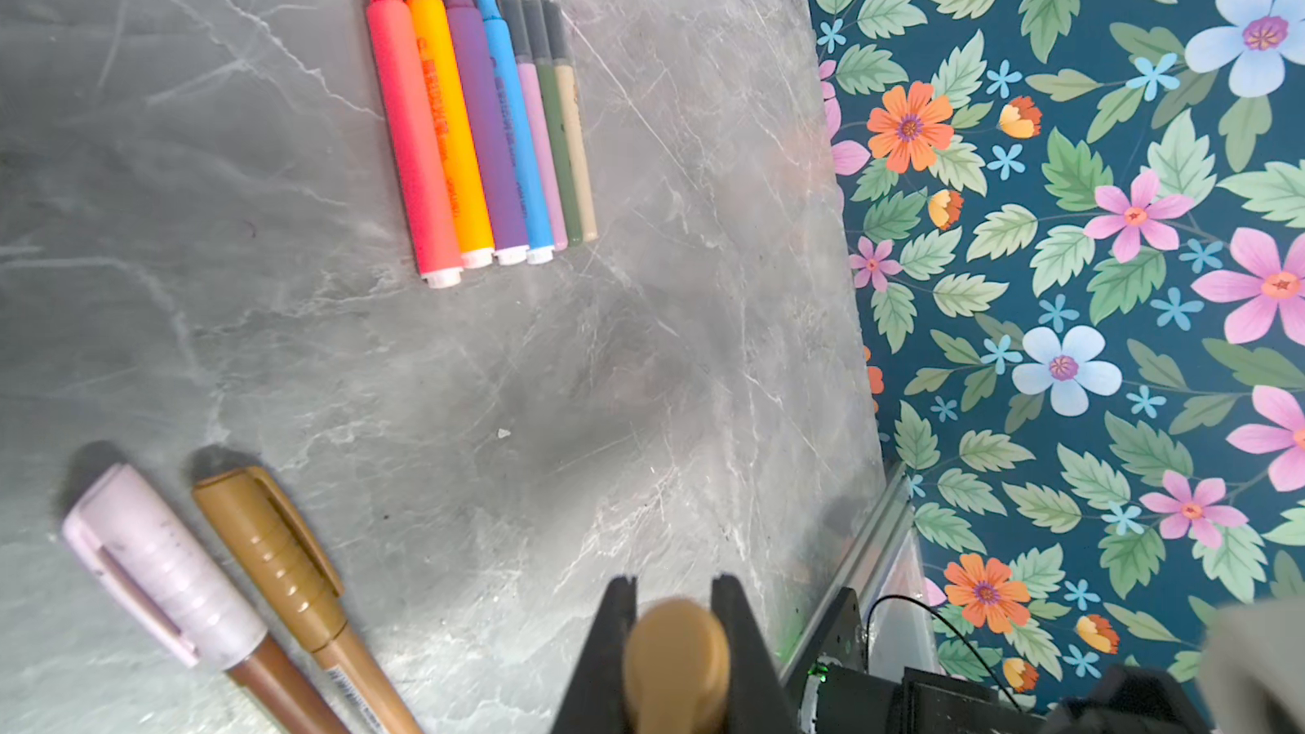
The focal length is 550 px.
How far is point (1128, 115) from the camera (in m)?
0.494
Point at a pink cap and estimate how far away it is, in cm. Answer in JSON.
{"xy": [131, 540], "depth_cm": 13.5}
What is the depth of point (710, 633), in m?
0.074
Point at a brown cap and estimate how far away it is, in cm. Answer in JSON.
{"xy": [250, 513], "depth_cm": 15.5}
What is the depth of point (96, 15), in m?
0.147
